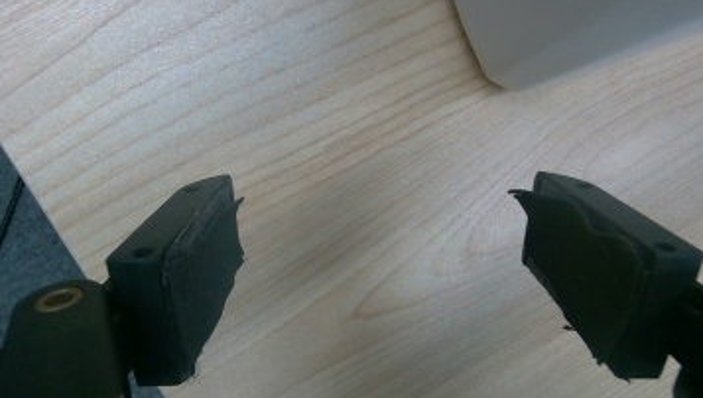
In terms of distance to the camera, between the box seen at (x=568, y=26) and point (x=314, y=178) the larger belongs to point (x=314, y=178).
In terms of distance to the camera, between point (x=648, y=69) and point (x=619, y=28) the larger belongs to point (x=648, y=69).
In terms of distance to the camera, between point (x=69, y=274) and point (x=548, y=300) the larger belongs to point (x=69, y=274).
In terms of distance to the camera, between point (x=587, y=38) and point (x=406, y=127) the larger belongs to point (x=406, y=127).
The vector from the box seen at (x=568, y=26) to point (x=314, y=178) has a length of 8.6 centimetres.
